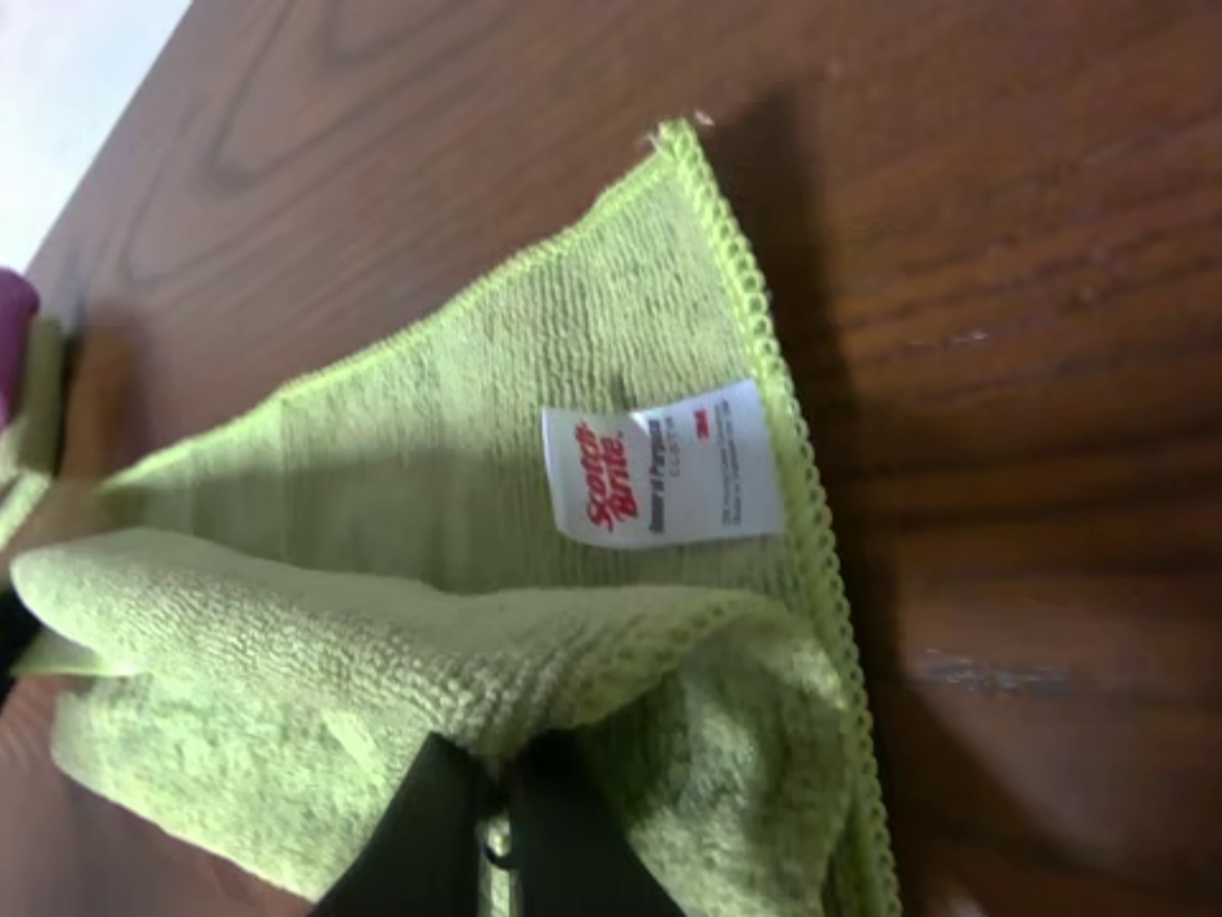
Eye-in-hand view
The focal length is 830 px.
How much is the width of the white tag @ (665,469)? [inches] 0.8 in.
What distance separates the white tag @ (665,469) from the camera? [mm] 122 mm.
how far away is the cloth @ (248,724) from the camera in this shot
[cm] 20.6 cm.
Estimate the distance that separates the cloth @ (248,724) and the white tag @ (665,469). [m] 0.137 m.
